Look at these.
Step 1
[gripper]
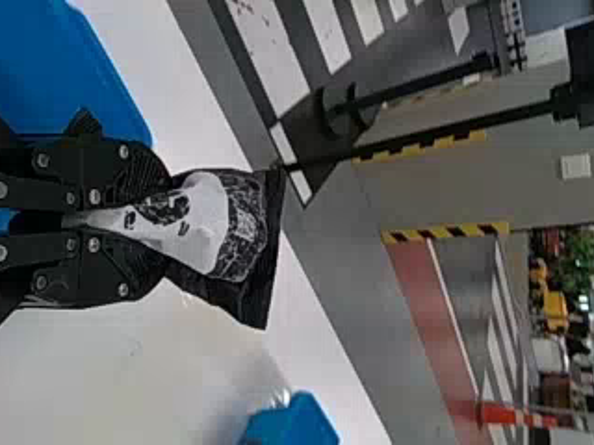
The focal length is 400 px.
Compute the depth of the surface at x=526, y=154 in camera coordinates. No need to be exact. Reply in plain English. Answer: The surface at x=526, y=154 sits about 7 feet away.
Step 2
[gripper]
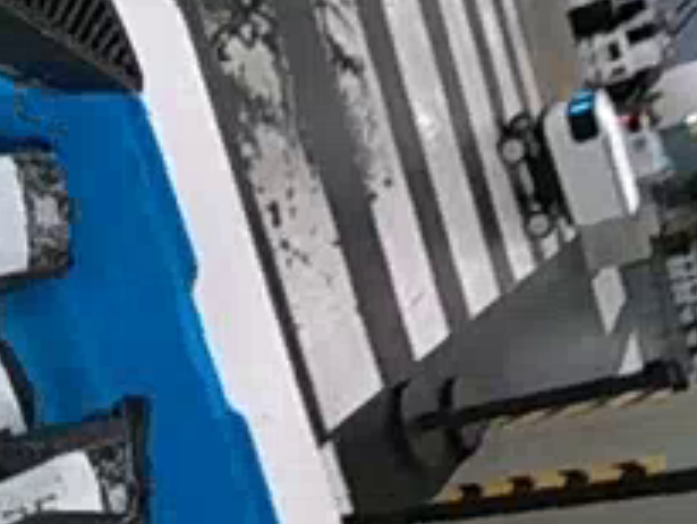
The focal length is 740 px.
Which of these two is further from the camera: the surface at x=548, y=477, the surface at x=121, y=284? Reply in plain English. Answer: I think the surface at x=548, y=477.
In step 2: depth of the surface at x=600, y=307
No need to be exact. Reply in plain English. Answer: It's about 21 feet away.
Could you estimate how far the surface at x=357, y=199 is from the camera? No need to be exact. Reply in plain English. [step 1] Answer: 8 feet.
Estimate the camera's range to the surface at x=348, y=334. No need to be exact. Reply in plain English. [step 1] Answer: Its depth is about 7 feet.
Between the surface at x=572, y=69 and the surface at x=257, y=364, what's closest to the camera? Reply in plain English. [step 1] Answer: The surface at x=257, y=364 is the nearer one.
